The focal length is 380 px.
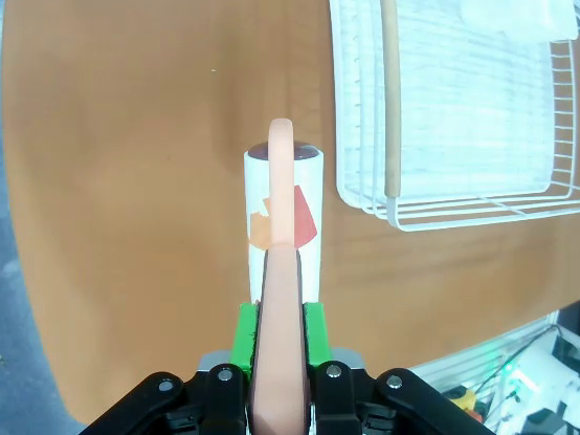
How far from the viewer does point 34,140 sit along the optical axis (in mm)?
334

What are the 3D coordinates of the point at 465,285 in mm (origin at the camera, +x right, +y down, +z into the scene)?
(278, 106, 551)

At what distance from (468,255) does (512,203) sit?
0.396ft

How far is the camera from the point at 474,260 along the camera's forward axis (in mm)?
546

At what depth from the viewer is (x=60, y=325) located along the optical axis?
38.2cm

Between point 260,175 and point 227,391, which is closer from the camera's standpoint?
point 227,391

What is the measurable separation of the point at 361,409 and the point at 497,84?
0.560 metres

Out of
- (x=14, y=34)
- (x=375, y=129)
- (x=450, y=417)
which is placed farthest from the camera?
(x=375, y=129)

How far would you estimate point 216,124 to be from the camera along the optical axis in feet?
1.286

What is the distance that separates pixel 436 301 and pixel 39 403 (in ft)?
4.557

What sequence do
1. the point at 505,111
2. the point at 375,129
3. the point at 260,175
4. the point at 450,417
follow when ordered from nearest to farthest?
the point at 450,417 → the point at 260,175 → the point at 375,129 → the point at 505,111

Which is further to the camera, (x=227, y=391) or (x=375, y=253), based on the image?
(x=375, y=253)

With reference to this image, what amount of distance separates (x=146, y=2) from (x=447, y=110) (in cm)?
40.0

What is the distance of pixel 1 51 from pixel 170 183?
0.835 ft

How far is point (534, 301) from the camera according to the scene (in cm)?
63.0

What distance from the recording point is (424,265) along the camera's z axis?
0.515m

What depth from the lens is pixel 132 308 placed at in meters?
0.401

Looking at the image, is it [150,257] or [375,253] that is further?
[375,253]

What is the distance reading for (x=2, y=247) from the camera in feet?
3.114

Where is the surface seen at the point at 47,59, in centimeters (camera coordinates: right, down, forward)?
(-25.6, -17.0, 32.1)

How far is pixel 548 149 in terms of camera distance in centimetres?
56.1

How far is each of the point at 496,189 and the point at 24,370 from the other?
1.483 meters

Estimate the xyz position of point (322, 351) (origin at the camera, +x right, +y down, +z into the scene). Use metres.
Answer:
(0.010, 0.041, 0.112)
